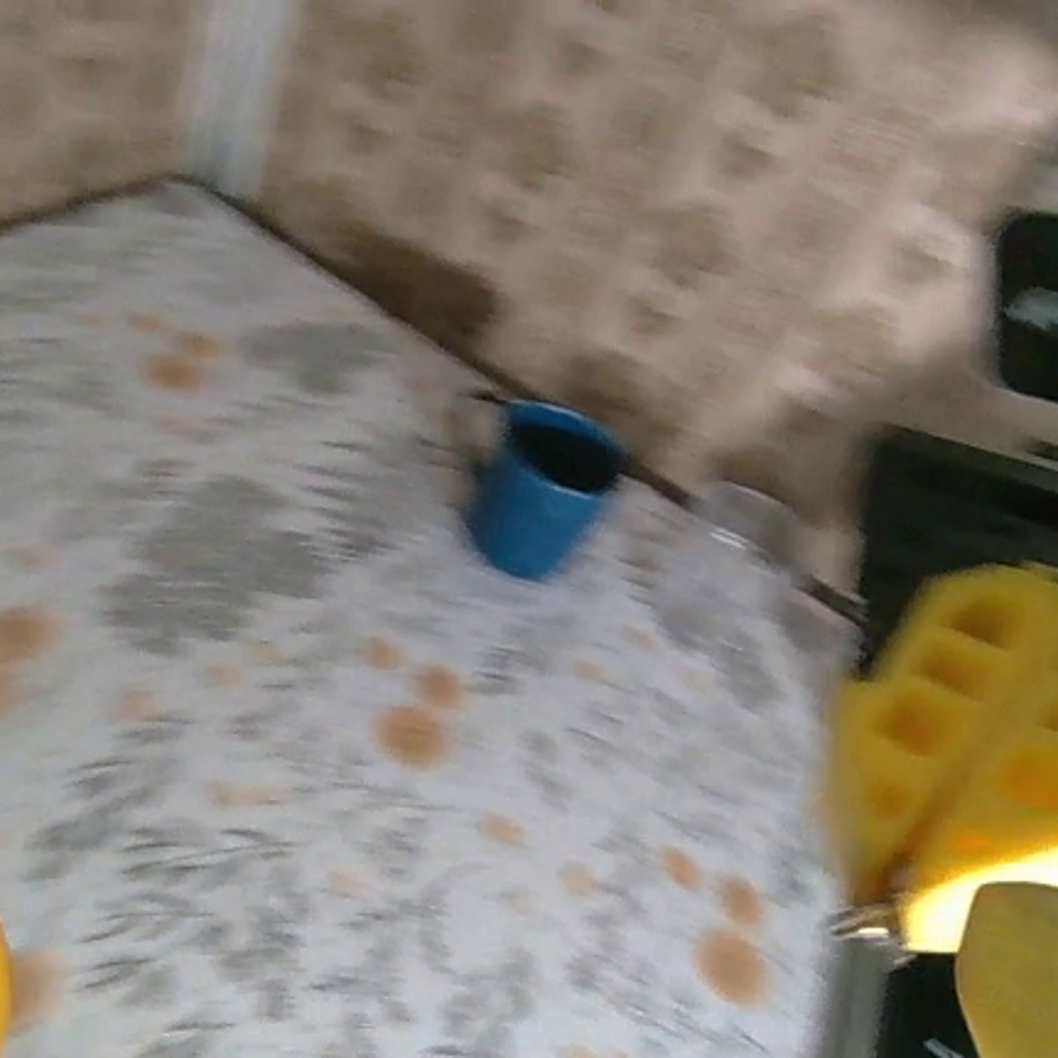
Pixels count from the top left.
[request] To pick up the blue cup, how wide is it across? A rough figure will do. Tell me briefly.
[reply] Around 0.07 m, I'd say.
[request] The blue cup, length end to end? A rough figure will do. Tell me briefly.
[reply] Best guess, 0.12 m.
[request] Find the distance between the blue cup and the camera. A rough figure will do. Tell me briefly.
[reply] Roughly 0.59 m from the viewpoint.
